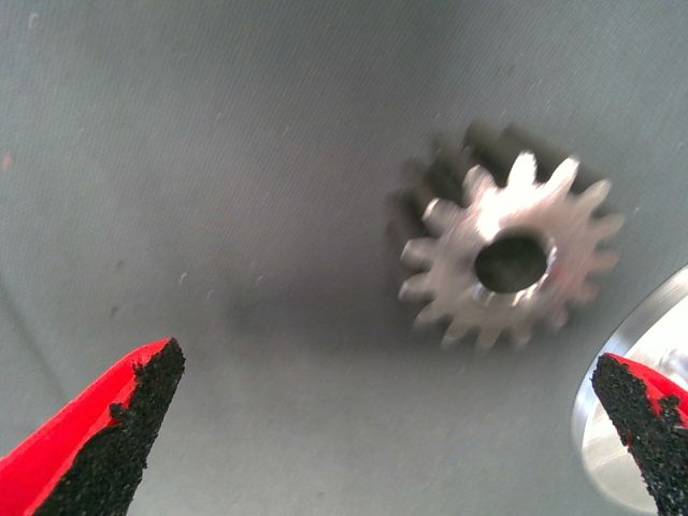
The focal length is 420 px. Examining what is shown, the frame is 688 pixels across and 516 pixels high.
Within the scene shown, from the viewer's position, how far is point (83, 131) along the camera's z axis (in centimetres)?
8.5

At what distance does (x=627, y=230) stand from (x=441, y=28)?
0.069 m

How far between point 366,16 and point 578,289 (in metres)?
0.070

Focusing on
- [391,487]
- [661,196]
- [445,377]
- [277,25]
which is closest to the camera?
[277,25]

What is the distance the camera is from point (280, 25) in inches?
3.07

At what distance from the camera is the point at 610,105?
90mm

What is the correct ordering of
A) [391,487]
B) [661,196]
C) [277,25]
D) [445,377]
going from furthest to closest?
[391,487], [445,377], [661,196], [277,25]

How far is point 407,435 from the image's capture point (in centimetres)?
13.7

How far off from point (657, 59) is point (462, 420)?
0.110 metres

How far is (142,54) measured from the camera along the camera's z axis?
0.079 m

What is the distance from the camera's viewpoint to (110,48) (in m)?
0.078

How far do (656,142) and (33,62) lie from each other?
131mm

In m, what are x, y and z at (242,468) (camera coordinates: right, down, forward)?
(-0.036, 0.069, 0.139)

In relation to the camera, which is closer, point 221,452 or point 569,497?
point 221,452

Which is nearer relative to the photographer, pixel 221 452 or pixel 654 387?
pixel 654 387

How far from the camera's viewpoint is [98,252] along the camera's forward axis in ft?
0.321

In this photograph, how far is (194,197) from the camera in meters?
0.093

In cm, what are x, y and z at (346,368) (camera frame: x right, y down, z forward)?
(-0.1, 3.1, 12.1)

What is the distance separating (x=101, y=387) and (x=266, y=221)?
46 mm

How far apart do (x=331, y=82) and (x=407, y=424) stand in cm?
10.4

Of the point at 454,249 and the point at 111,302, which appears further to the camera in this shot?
the point at 111,302

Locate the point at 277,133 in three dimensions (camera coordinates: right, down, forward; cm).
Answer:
(-1.5, -2.7, 8.8)

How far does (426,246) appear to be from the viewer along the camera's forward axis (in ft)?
0.259
